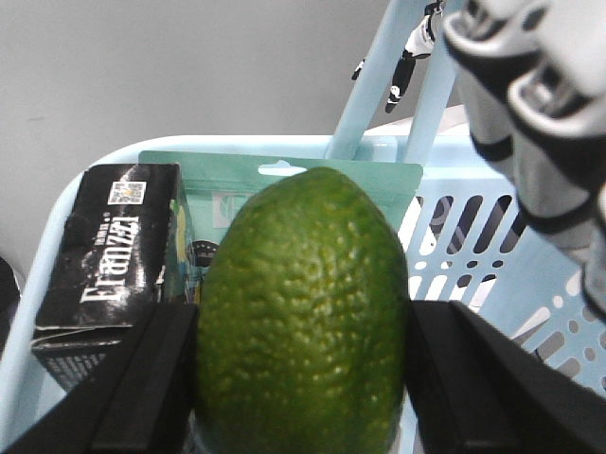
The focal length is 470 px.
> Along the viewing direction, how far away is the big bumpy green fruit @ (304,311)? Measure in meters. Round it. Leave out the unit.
0.09
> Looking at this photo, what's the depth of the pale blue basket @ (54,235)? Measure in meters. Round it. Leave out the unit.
0.19
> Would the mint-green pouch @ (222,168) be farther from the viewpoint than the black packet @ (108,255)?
Yes
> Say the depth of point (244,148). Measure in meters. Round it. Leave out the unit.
0.23
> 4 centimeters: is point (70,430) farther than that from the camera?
Yes
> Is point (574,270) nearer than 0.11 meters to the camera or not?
No
